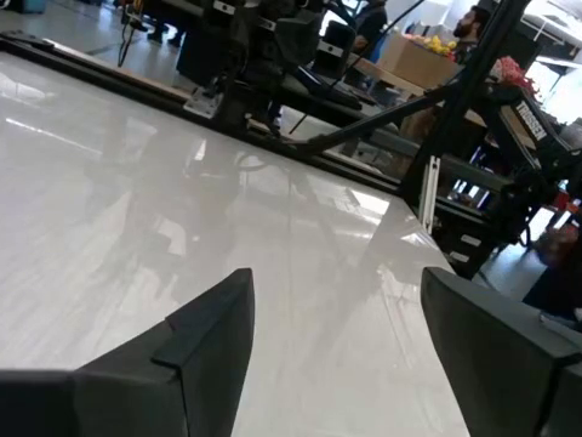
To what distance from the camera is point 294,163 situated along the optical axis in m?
0.699

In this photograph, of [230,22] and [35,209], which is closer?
[35,209]

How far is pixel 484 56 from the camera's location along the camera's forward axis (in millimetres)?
613

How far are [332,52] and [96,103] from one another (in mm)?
350

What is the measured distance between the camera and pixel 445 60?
1.523 m

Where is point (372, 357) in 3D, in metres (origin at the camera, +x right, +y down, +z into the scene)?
(0.071, 0.120, 0.337)

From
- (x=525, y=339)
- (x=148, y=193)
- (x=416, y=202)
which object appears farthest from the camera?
(x=416, y=202)

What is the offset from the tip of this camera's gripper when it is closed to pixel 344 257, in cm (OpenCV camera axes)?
(5.2, 2.8, 36.4)

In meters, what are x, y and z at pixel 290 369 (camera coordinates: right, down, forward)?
(0.000, 0.112, 0.291)

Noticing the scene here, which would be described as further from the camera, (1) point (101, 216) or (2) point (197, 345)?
(1) point (101, 216)

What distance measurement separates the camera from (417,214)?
0.723 metres

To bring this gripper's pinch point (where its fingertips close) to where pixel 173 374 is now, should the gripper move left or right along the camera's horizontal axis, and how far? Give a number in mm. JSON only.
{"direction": "left", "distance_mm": 30}

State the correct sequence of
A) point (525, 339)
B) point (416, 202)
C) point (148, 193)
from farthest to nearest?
point (416, 202) > point (148, 193) > point (525, 339)

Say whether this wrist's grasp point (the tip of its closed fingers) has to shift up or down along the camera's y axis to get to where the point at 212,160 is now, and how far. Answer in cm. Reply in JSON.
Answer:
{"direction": "up", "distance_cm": 10.3}

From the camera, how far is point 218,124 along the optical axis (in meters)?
0.681

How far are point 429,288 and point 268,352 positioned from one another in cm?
22.2

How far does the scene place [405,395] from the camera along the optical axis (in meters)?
0.314

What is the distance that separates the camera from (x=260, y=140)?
0.697m

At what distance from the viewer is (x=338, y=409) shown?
0.276 meters

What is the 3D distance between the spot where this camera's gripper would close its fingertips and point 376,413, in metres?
0.222

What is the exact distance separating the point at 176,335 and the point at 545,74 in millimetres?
4528

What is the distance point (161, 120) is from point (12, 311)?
0.434m

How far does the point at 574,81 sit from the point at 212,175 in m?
4.205

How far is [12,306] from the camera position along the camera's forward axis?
24.7cm

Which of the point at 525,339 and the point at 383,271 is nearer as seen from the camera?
the point at 525,339

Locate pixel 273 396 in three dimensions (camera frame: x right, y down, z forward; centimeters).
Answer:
(-1.2, 12.0, 26.4)
